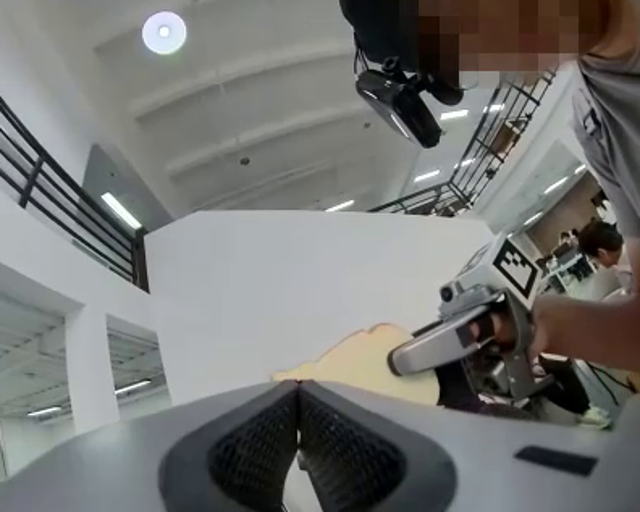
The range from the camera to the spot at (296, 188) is 270 in.
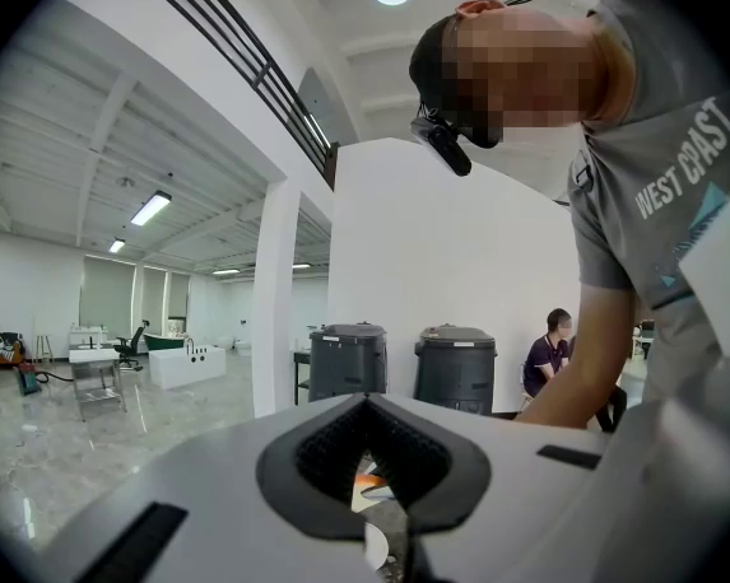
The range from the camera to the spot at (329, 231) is 106 in.
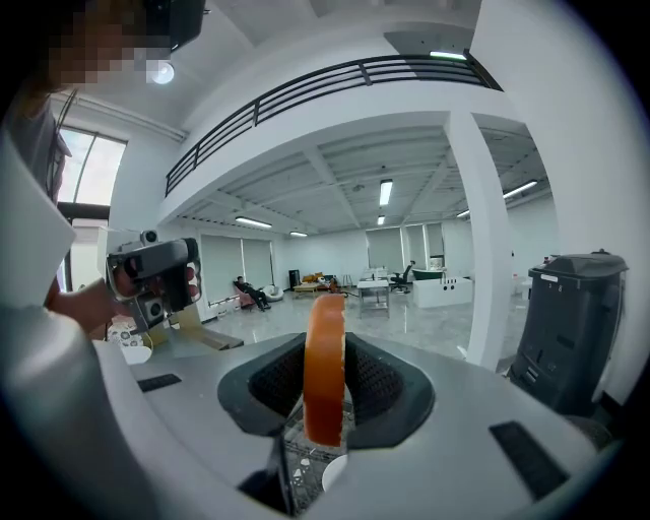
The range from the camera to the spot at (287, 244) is 248 in.
